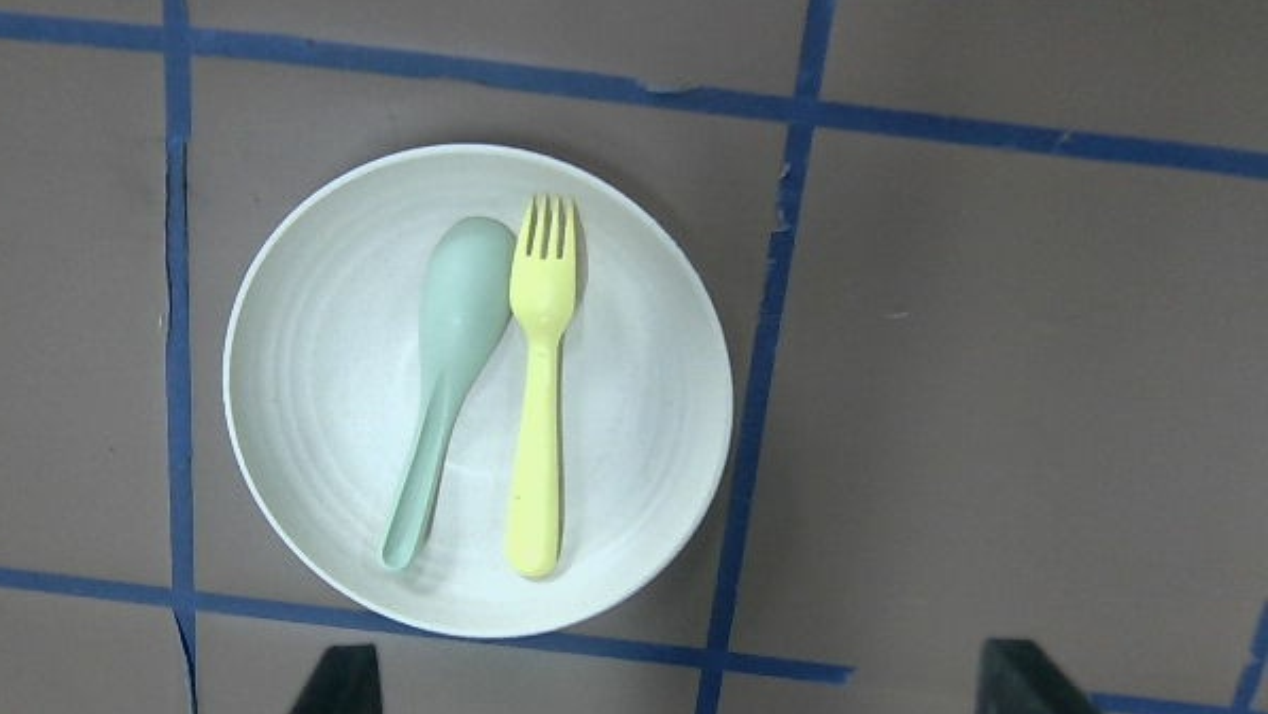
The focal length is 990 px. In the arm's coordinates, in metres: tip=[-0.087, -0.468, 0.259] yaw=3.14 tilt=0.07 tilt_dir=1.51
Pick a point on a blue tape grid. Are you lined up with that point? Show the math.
Blue tape grid: at (185, 43)
Spot straight below the gripper: (649, 348)
Offset right in the image ≈ -0.174 m
Offset up in the image ≈ 0.121 m
Image right, in the arm's axes = (cos(yaw), sin(yaw)) = (cos(3.14), sin(3.14)) = (-1.000, 0.002)
Image up, in the arm's axes = (-sin(yaw), cos(yaw)) = (-0.002, -1.000)
Move = offset right * image right + offset up * image up = -0.174 * (-1.000, 0.002) + 0.121 * (-0.002, -1.000) = (0.174, -0.121) m
Goal = tip + move = (-0.087, -0.468) + (0.174, -0.121) = (0.087, -0.589) m
Length of the move = sqrt(0.174^2 + (-0.121)^2) = 0.212 m
Lined up (within 0.02 m)? 0.212 >= 0.02, so no
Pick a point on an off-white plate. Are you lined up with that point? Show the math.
Off-white plate: at (321, 341)
Spot straight below the gripper: (649, 348)
Offset right in the image ≈ -0.133 m
Offset up in the image ≈ 0.006 m
Image right, in the arm's axes = (cos(yaw), sin(yaw)) = (cos(3.14), sin(3.14)) = (-1.000, 0.002)
Image up, in the arm's axes = (-sin(yaw), cos(yaw)) = (-0.002, -1.000)
Move = offset right * image right + offset up * image up = -0.133 * (-1.000, 0.002) + 0.006 * (-0.002, -1.000) = (0.133, -0.006) m
Goal = tip + move = (-0.087, -0.468) + (0.133, -0.006) = (0.046, -0.474) m
Length of the move = sqrt(0.133^2 + (-0.006)^2) = 0.133 m
Lined up (within 0.02 m)? 0.133 >= 0.02, so no
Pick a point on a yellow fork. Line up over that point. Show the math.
Yellow fork: at (542, 283)
Spot straight below the gripper: (649, 348)
Offset right in the image ≈ -0.041 m
Offset up in the image ≈ 0.030 m
Image right, in the arm's axes = (cos(yaw), sin(yaw)) = (cos(3.14), sin(3.14)) = (-1.000, 0.002)
Image up, in the arm's axes = (-sin(yaw), cos(yaw)) = (-0.002, -1.000)
Move = offset right * image right + offset up * image up = -0.041 * (-1.000, 0.002) + 0.030 * (-0.002, -1.000) = (0.041, -0.030) m
Goal = tip + move = (-0.087, -0.468) + (0.041, -0.030) = (-0.046, -0.498) m
Length of the move = sqrt(0.041^2 + (-0.030)^2) = 0.051 m
Already lined up (within 0.02 m)? 0.051 >= 0.02, so no
